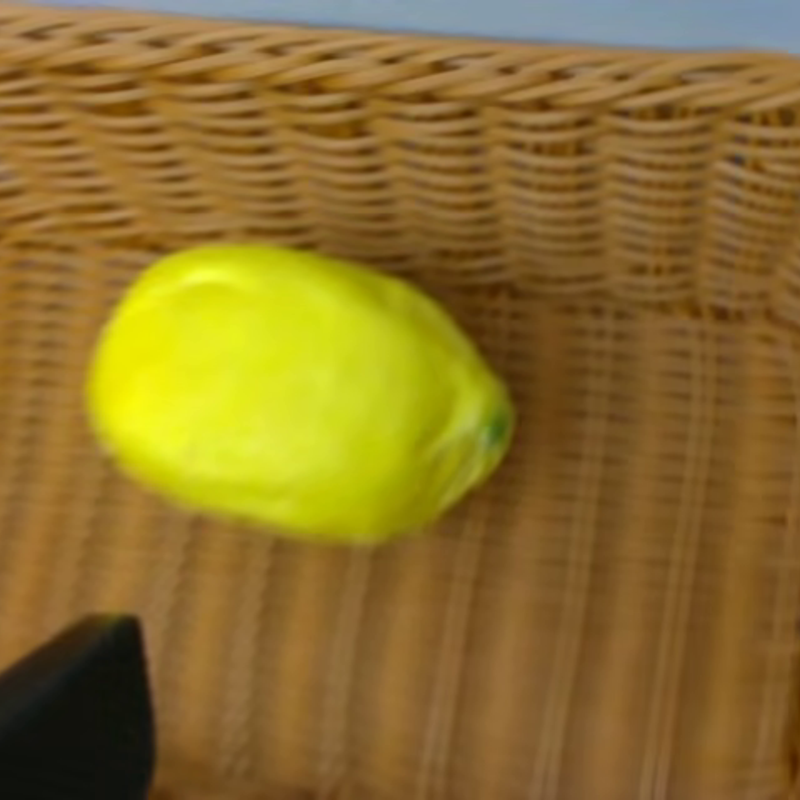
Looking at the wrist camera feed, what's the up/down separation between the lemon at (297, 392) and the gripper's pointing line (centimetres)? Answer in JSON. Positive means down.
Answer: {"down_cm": -0.3}
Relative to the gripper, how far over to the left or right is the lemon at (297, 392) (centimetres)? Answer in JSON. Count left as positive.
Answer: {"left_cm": 4.7}
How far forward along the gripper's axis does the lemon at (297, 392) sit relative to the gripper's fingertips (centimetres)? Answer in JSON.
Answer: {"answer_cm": 8.0}
